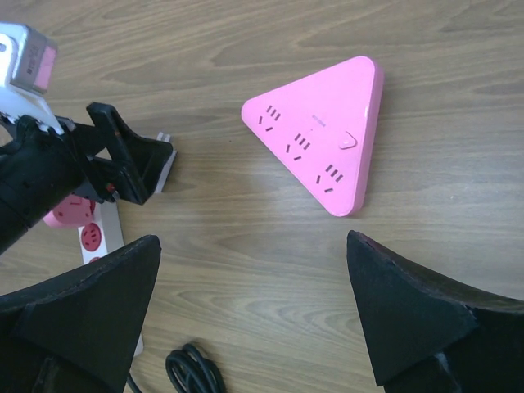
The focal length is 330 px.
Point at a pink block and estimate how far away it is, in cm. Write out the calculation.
Pixel: (315, 122)
Endpoints: (288, 169), (383, 79)
Size in pixels = sqrt((383 - 288)**2 + (169 - 79)**2) = 131 px
True size ~ 11.1 cm
Distance = focal length * true size / size in pixels = 330 * 11.1 / 131 = 28.0 cm
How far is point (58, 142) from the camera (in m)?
0.260
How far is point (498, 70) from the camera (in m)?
0.262
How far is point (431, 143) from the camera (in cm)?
28.0
